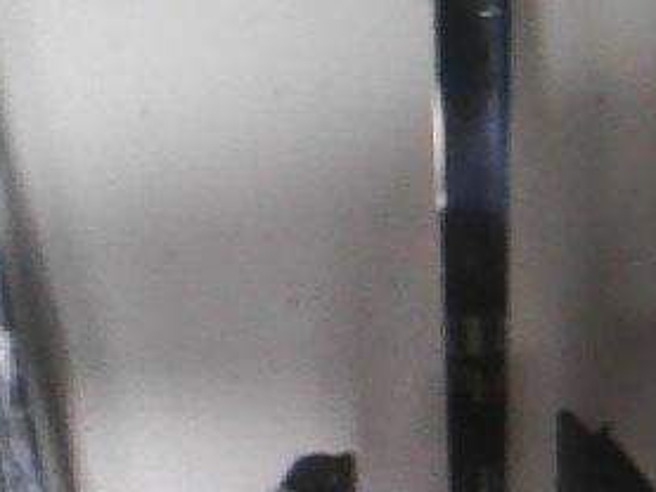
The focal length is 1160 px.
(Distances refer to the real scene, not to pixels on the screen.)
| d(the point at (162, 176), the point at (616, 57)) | 2 inches |
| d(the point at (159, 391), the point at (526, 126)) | 2 inches |
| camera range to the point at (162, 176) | 5 inches |
